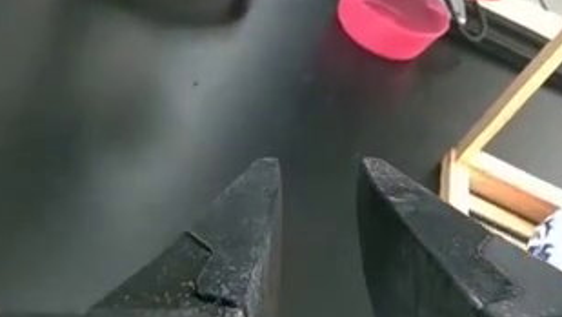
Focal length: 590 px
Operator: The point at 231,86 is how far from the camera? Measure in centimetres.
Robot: about 49.8 centimetres
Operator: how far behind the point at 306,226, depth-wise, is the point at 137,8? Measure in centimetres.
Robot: about 8.6 centimetres
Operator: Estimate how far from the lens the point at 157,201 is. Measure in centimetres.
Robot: about 39.7 centimetres
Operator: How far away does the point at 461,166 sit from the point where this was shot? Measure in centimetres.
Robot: about 51.6 centimetres
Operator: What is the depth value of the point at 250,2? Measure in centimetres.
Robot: about 58.7 centimetres
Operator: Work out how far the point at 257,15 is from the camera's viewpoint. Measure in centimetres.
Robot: about 57.7 centimetres
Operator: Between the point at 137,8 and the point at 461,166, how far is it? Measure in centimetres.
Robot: about 31.6 centimetres
